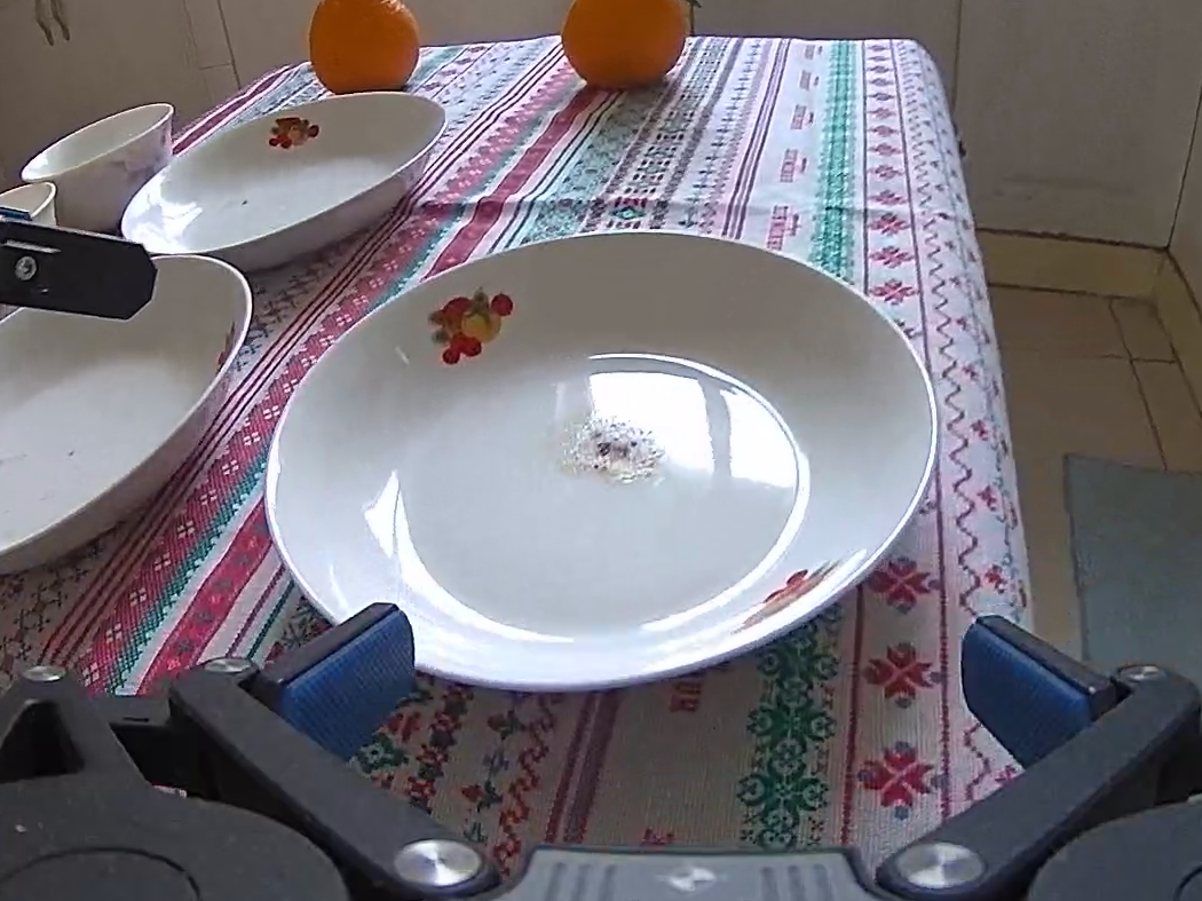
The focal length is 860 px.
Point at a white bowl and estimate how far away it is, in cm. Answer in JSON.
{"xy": [55, 423], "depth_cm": 27.9}
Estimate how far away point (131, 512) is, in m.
0.230
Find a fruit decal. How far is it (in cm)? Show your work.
Position in the image: (468, 324)
Edges: (434, 338), (513, 310)
Span in pixels = √((513 − 434)² + (338 − 310)²) = 84 px
Actual span ≈ 2.9 cm
Depth = focal length × actual span / span in pixels = 860 × 2.9 / 84 = 29.7 cm
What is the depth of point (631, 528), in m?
0.230
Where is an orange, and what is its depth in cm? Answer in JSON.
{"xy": [361, 34], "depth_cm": 51.6}
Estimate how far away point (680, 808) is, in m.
0.169
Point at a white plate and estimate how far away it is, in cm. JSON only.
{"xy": [754, 402], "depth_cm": 26.5}
